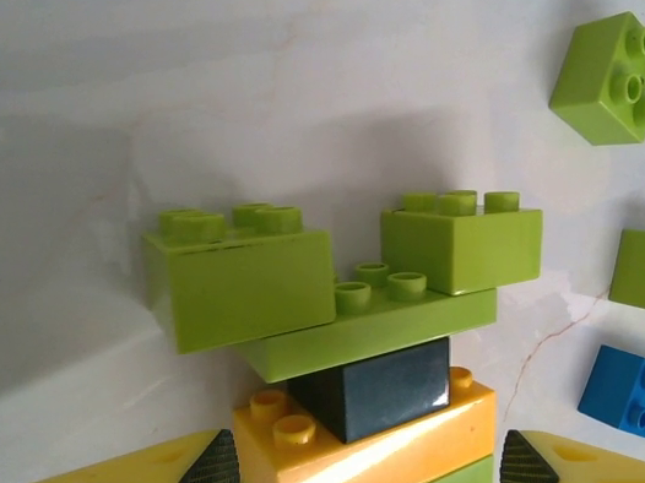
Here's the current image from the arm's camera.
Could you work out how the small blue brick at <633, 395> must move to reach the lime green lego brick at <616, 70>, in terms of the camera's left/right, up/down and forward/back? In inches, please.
Left 1.2 inches / up 4.5 inches / back 1.7 inches.

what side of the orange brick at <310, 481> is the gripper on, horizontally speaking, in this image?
Right.

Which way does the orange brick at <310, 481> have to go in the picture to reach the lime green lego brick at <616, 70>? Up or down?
Up.

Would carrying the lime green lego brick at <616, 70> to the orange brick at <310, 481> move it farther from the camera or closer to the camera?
Closer.

